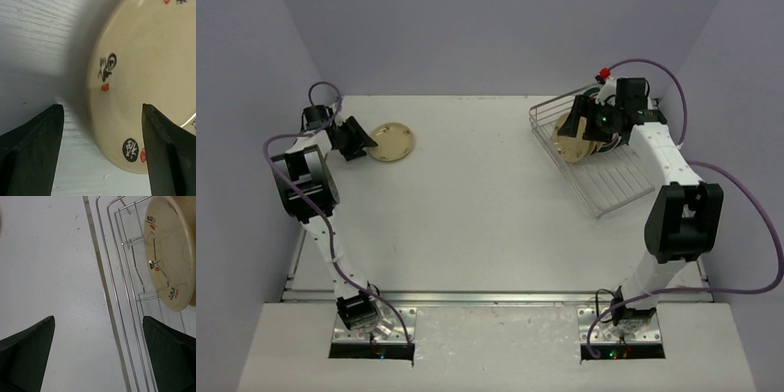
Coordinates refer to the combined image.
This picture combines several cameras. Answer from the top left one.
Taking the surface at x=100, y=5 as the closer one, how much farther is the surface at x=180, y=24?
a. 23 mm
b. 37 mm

a

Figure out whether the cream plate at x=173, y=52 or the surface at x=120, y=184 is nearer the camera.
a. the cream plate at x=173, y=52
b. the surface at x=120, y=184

a

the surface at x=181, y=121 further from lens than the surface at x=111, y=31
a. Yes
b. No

a

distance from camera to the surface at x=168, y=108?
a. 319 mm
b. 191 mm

b

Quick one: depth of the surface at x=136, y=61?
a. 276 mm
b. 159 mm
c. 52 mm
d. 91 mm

b

